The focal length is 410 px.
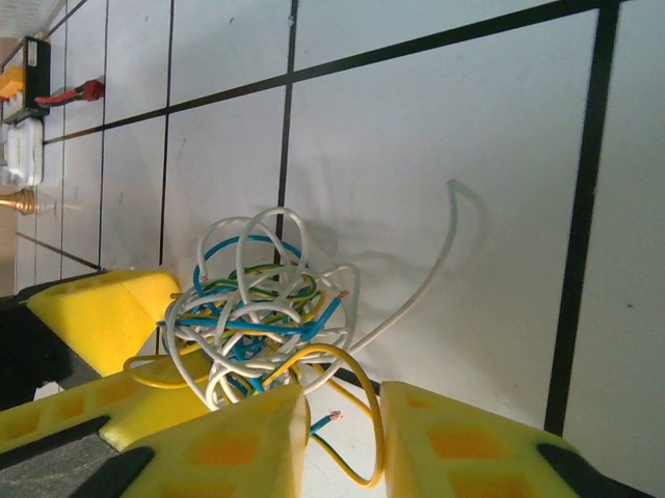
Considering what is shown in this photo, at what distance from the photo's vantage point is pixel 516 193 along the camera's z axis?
9.6 cm

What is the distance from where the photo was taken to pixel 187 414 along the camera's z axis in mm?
121

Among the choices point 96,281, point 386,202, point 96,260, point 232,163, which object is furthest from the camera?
point 96,260

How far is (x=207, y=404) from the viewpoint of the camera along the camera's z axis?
0.121 metres

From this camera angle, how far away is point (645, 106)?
0.259 feet

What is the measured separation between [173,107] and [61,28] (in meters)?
0.237

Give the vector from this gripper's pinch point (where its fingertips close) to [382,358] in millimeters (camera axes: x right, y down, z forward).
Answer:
(13, -3, 30)

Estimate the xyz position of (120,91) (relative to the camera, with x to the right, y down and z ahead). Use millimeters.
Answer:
(-138, -105, 264)

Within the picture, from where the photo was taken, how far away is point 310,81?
0.469ft

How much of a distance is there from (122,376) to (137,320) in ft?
0.281

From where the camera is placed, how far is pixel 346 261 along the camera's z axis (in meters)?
0.133

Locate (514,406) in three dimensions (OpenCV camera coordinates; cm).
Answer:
(4.3, 3.6, 9.7)

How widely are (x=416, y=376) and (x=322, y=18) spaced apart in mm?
120

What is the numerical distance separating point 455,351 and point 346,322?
1.46 inches

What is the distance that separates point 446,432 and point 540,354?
3.6 cm

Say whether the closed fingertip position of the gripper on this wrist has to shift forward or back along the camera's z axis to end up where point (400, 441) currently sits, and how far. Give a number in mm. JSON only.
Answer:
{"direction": "back", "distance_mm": 28}

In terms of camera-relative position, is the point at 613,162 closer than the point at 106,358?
Yes

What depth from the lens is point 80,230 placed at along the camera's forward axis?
0.324m

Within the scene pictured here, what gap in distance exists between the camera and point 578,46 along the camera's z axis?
8.7 centimetres

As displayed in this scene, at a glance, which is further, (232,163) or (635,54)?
(232,163)

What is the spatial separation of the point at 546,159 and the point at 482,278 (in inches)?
1.23

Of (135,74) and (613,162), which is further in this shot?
(135,74)

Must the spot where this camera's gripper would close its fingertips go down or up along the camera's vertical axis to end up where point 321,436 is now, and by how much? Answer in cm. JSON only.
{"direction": "down", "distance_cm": 2.9}

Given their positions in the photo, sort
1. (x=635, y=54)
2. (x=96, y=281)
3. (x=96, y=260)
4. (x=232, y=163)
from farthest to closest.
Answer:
1. (x=96, y=260)
2. (x=96, y=281)
3. (x=232, y=163)
4. (x=635, y=54)

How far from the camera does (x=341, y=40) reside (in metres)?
0.133

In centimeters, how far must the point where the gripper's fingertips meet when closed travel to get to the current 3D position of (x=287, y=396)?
1.7

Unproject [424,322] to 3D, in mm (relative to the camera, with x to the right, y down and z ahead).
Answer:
(25, 19, 113)
